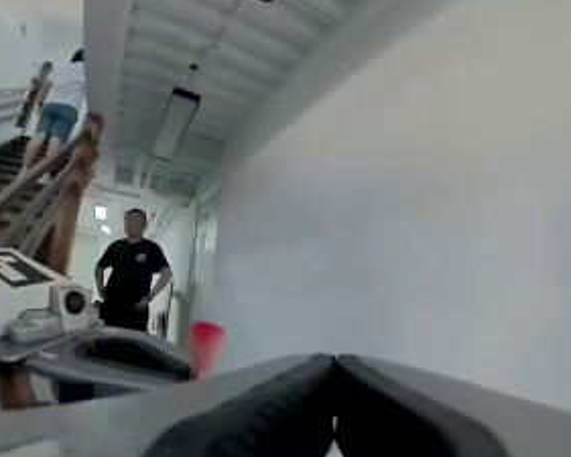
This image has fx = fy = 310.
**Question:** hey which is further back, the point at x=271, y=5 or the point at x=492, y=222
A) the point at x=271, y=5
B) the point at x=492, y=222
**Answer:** A) the point at x=271, y=5

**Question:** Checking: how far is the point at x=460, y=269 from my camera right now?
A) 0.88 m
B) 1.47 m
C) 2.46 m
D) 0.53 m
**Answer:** A) 0.88 m

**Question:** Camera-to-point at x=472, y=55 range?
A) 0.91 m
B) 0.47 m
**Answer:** A) 0.91 m

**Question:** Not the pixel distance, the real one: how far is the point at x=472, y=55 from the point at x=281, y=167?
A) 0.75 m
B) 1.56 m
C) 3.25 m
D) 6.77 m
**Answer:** B) 1.56 m

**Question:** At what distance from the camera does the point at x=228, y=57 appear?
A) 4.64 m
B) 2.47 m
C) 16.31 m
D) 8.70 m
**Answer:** B) 2.47 m

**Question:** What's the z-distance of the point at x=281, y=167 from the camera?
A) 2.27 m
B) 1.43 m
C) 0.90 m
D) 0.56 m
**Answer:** A) 2.27 m

